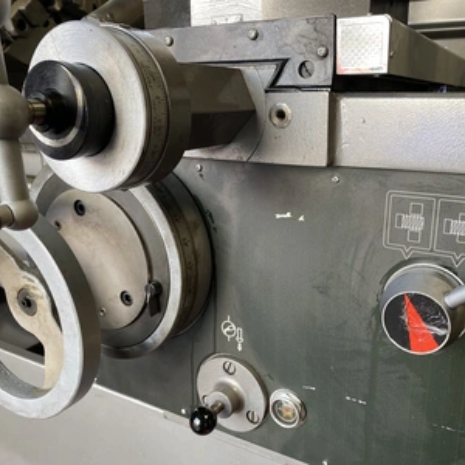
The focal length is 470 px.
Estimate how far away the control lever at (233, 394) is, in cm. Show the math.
Endpoints: (229, 355), (230, 430)
Physical size ≈ 7.0 cm
Size in the image = √((230 − 229)² + (430 − 355)²) = 75 px
Depth = focal length × physical size / size in the image = 470 × 7.0 / 75 = 43.9 cm
